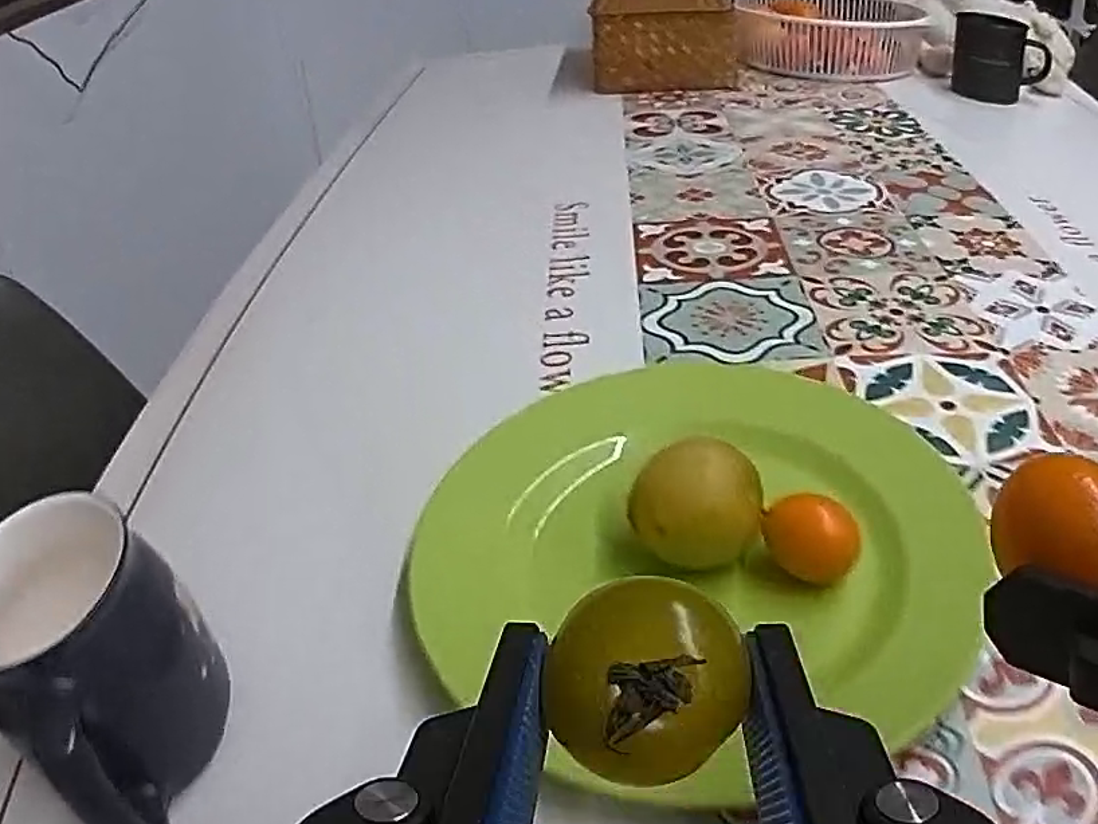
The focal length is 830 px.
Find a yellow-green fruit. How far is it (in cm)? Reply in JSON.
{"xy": [694, 503], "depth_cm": 28.7}
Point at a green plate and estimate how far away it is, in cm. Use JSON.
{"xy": [522, 529], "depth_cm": 32.8}
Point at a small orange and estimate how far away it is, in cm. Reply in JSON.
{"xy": [1067, 517], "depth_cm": 12.9}
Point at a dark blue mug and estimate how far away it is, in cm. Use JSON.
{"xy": [90, 650], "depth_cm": 19.7}
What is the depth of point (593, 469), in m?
0.356
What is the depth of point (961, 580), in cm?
28.4
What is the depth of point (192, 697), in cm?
23.9
